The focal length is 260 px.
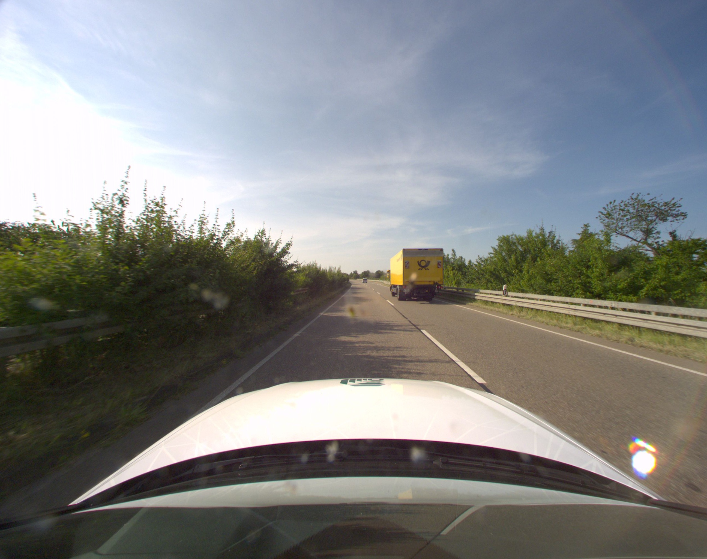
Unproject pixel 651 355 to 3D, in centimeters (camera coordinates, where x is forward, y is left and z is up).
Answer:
(519, -575, -150)

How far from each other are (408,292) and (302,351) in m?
10.8

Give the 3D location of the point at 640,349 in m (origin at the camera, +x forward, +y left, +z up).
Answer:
(5.61, -5.97, -1.50)

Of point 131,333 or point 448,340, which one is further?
point 448,340

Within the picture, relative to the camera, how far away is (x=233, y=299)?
6387 millimetres

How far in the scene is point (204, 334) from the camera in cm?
599

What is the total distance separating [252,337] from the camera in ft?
20.8

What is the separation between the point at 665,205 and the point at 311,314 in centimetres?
2979

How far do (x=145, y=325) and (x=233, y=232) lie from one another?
2.98 meters

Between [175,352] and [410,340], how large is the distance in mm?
4968

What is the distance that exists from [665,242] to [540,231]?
10929mm

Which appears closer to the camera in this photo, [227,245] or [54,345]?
[54,345]

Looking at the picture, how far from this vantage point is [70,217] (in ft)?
14.6

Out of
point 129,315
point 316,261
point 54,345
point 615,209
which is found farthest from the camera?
point 615,209

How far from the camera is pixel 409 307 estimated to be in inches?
576

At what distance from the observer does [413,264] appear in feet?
50.5

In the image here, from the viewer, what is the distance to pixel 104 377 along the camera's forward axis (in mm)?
3665

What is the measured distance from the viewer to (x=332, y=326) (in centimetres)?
874

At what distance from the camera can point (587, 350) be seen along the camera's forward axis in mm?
5646

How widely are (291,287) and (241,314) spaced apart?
2.64 meters

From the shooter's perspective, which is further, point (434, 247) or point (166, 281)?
point (434, 247)

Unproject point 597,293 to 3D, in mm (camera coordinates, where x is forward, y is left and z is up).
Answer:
(11684, -10541, -673)

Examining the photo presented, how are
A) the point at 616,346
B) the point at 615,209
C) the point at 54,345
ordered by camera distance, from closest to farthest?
1. the point at 54,345
2. the point at 616,346
3. the point at 615,209
